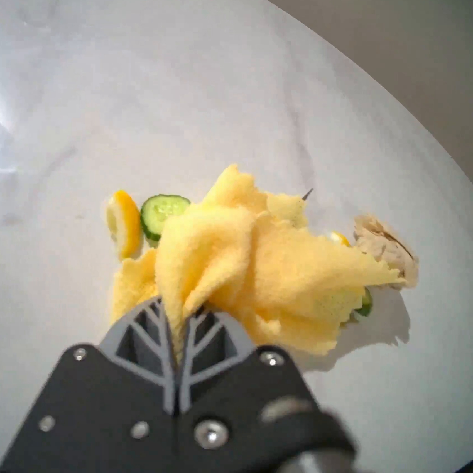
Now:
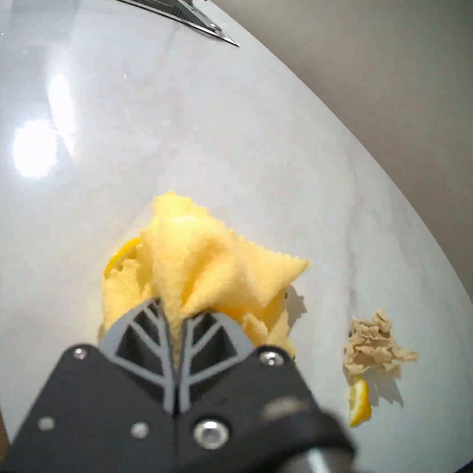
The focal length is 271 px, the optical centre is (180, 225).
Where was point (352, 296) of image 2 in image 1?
[305, 155]
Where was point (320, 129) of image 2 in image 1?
[241, 7]
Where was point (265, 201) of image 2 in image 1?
[185, 81]
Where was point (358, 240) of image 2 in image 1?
[303, 101]
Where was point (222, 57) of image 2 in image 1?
out of view
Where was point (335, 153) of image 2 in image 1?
[263, 26]
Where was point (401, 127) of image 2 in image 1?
out of view
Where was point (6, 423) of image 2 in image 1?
out of view
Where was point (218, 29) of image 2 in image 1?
out of view
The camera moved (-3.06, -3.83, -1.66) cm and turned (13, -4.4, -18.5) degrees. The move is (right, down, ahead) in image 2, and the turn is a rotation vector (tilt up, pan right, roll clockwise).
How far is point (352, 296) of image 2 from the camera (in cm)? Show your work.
Match in image 1: (305, 155)
Lens distortion: too large to triangulate
Estimated depth ≈ 24.7 cm
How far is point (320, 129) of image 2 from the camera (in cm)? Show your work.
Match in image 1: (241, 7)
Lens distortion: too large to triangulate
Estimated depth ≈ 53.1 cm
